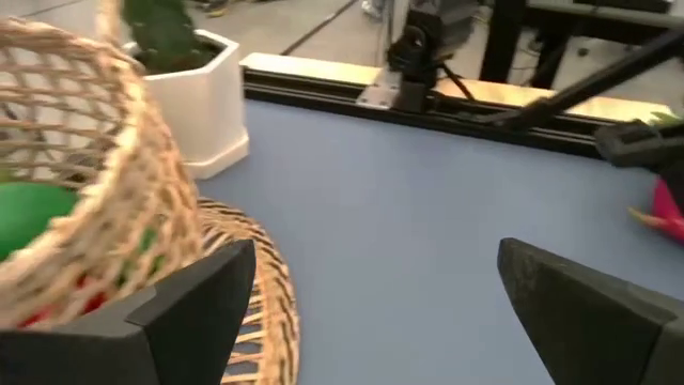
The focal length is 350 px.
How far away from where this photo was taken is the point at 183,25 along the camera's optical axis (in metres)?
0.366

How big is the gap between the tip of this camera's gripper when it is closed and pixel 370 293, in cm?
22.4

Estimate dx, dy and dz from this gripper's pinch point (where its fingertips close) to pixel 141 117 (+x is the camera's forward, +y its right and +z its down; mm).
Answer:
(81, -123, -63)

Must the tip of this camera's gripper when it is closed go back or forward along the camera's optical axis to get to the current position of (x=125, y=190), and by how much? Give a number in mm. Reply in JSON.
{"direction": "forward", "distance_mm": 53}

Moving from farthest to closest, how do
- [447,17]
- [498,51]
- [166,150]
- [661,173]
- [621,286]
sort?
[498,51], [447,17], [661,173], [166,150], [621,286]

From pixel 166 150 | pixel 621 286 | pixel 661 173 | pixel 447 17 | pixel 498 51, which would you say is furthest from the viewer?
pixel 498 51

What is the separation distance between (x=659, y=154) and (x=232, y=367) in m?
0.394

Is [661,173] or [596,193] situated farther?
[596,193]

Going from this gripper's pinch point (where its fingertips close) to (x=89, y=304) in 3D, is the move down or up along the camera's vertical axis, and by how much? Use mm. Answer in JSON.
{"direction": "down", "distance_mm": 28}

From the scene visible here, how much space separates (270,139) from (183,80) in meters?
0.178

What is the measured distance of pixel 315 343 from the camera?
288 millimetres

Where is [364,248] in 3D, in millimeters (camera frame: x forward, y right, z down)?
(360, 21, 54)

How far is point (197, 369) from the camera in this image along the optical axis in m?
0.073

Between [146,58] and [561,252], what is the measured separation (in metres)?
0.479

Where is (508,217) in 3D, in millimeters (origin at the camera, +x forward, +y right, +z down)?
(388, 184, 24)

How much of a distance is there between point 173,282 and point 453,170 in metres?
0.422

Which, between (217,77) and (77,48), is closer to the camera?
(77,48)

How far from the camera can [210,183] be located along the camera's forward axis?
1.437ft

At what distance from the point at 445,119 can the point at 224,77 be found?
0.993ft

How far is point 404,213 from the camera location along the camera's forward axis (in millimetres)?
398

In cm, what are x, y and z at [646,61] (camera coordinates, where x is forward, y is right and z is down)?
(36.0, 31.6, -14.2)

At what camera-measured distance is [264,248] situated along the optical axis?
1.144 ft

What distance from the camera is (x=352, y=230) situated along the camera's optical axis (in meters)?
0.380

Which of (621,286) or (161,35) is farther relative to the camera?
(161,35)

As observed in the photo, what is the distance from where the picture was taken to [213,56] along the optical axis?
0.396 m

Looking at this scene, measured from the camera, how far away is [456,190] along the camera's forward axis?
0.424 meters

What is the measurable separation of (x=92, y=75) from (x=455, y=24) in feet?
1.253
